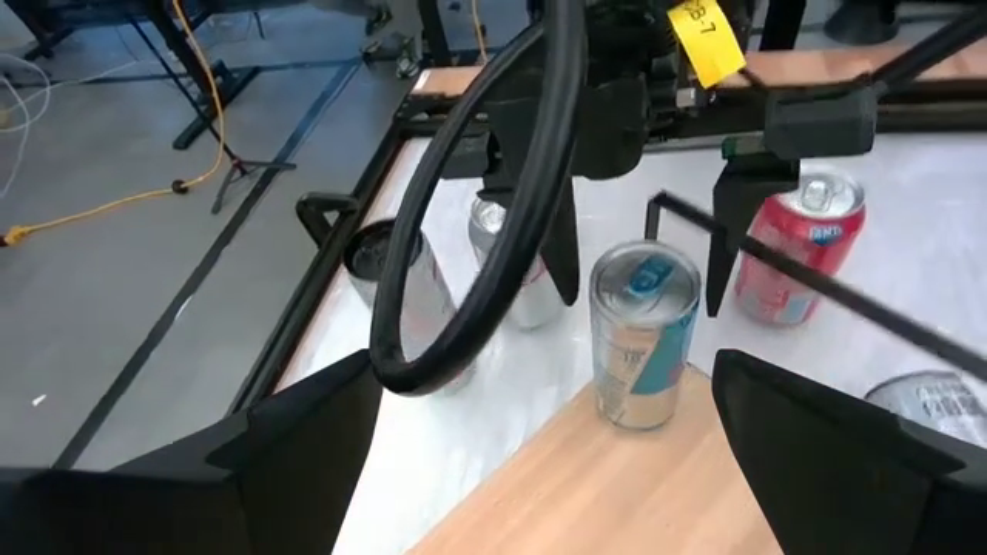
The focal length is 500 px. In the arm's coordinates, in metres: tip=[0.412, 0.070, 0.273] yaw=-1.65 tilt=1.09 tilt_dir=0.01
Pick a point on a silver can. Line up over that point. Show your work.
Silver can: pixel (535, 309)
Where the gripper would land: (544, 369)
Gap right in the image ≈ -0.020 m
Gap up in the image ≈ 0.208 m
Image right, in the arm's axes = (cos(yaw), sin(yaw)) = (cos(-1.65), sin(-1.65)) = (-0.079, -0.997)
Image up, in the arm's axes = (-sin(yaw), cos(yaw)) = (0.997, -0.079)
Move = gap right · image right + gap up · image up = -0.020 · (-0.079, -0.997) + 0.208 · (0.997, -0.079) = (0.209, 0.004) m
New position = tip + move = (0.412, 0.070) + (0.209, 0.004) = (0.621, 0.074) m
Distance to move = √(0.209² + 0.004²) = 0.209 m
Lined up before the move (within 0.02 m)? 0.209 ≥ 0.02, so no
